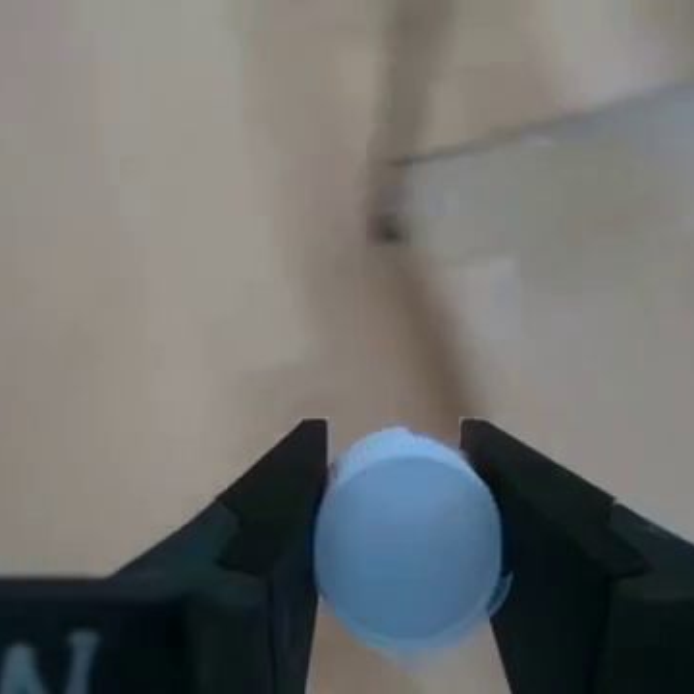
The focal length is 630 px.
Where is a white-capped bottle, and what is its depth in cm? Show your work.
Pixel: (407, 540)
Edges: (390, 429), (423, 647)
Span in pixels = sqrt((423 - 390)^2 + (647 - 429)^2) = 220 px
True span: about 2.9 cm
Depth = focal length * true span / span in pixels = 630 * 2.9 / 220 = 8.3 cm
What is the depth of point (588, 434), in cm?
20.4
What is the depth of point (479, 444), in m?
0.097
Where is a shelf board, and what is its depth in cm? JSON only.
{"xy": [685, 230], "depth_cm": 22.2}
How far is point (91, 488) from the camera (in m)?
0.240
